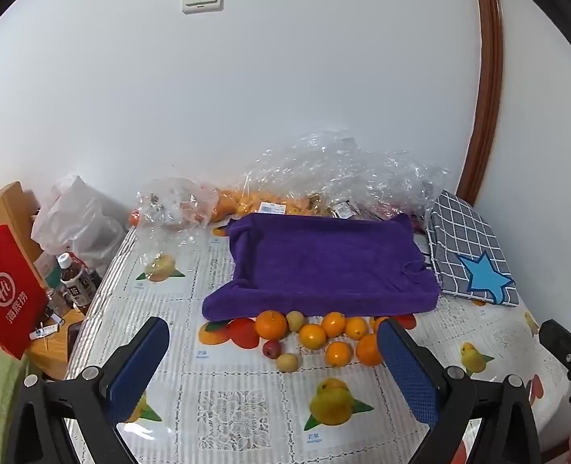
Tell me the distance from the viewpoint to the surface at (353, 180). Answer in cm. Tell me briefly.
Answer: From the lens, the surface at (353, 180) is about 55.6cm away.
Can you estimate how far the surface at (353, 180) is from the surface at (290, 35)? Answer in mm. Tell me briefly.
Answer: The real-world distance between the surface at (290, 35) and the surface at (353, 180) is approximately 372mm.
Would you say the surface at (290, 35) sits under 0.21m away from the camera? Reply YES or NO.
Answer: NO
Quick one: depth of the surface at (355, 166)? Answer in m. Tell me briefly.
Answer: The surface at (355, 166) has a depth from the camera of 0.552m.
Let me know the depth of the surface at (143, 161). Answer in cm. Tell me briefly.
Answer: In camera coordinates, the surface at (143, 161) has a depth of 54.0cm.
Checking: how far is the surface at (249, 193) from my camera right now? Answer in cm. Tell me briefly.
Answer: Along the camera's viewing axis, the surface at (249, 193) is 54.9cm out.
